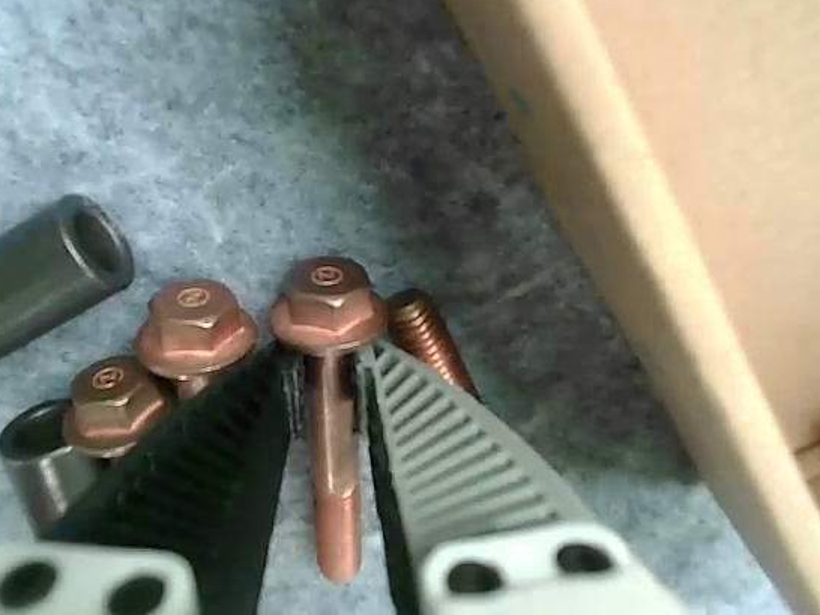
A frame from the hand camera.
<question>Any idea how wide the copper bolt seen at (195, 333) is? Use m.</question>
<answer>0.018 m</answer>
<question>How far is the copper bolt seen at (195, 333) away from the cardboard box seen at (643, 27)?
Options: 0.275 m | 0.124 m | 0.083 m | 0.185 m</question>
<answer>0.083 m</answer>
